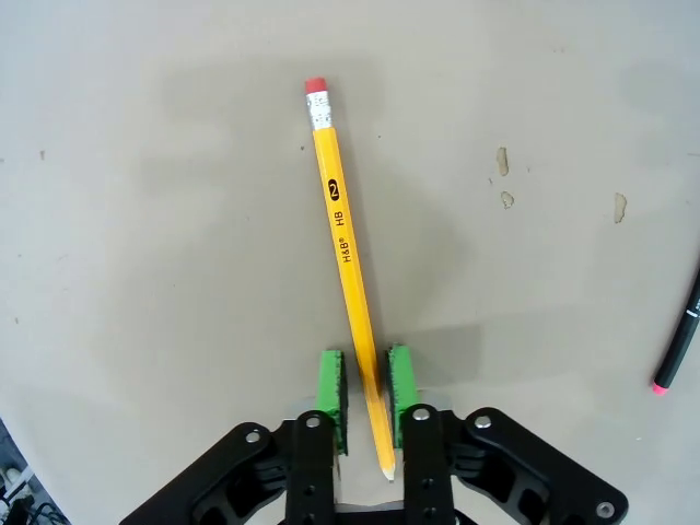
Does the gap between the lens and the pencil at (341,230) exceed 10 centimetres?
Yep
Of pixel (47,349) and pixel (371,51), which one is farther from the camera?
Pixel (47,349)
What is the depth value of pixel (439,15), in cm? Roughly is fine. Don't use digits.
Twelve centimetres
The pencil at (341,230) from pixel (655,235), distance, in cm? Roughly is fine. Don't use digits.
Fourteen centimetres
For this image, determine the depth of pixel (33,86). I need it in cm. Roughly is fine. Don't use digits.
Twelve centimetres
